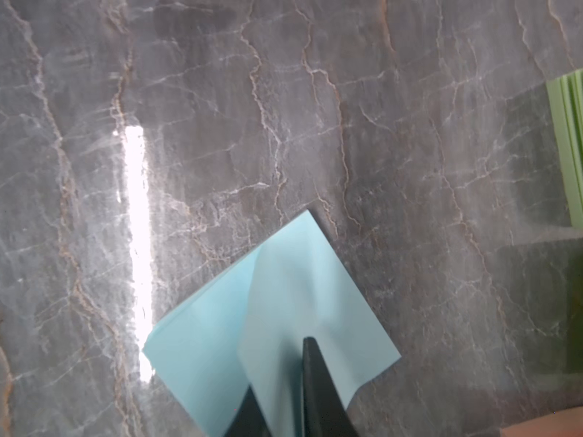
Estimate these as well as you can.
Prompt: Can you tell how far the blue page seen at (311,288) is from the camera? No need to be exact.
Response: 11 centimeters

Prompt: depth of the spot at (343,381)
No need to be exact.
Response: 12 centimeters

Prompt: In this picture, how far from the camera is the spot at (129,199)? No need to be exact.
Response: 10 centimeters

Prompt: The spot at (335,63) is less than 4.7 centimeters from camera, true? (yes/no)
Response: no

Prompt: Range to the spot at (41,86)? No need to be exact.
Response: 10 centimeters

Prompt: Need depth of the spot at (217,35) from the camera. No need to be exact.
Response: 11 centimeters

